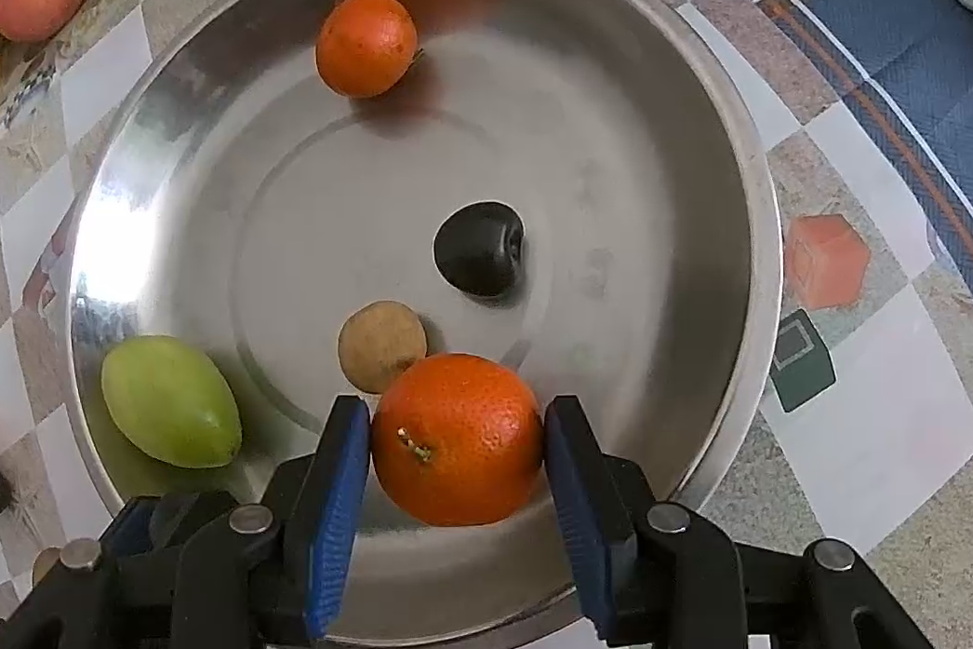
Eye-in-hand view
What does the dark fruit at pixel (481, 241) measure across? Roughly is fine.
25 mm
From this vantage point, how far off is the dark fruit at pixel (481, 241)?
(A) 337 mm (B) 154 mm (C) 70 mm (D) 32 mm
B
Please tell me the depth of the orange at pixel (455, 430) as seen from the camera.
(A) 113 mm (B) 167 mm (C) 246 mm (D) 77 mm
A
